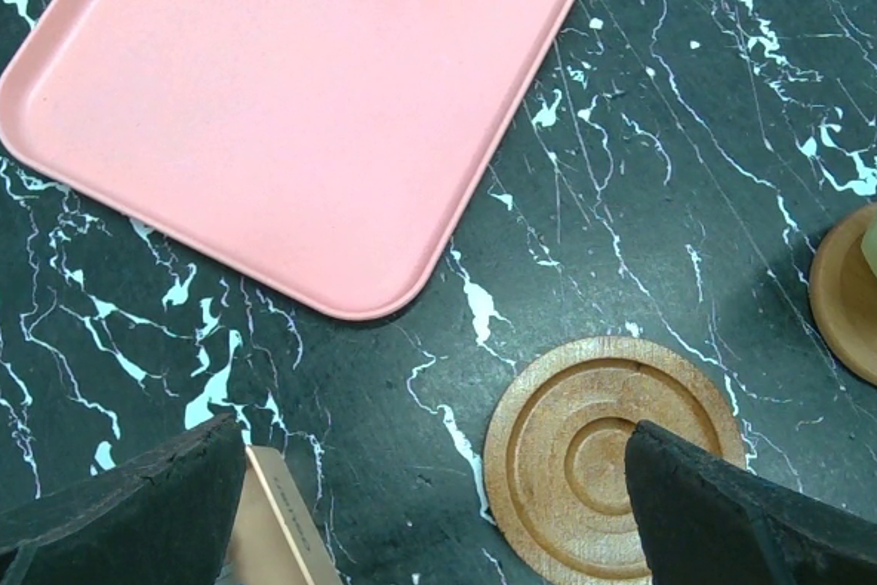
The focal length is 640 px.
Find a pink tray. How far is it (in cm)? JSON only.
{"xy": [277, 120], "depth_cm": 29.9}
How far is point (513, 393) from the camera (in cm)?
27.0
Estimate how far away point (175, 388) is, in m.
0.28
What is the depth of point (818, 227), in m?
0.29
